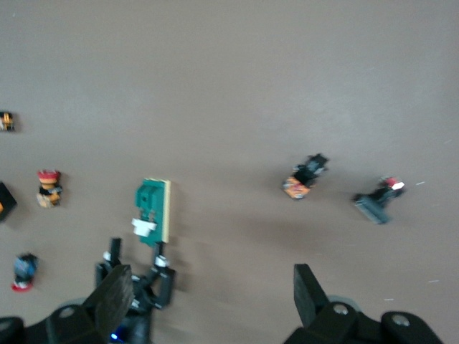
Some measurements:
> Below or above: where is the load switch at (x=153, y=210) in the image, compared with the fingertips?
Above
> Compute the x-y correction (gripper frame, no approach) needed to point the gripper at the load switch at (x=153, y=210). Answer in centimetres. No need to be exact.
Left: 12 cm, down: 4 cm
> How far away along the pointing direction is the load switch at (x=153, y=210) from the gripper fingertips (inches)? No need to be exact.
12 in
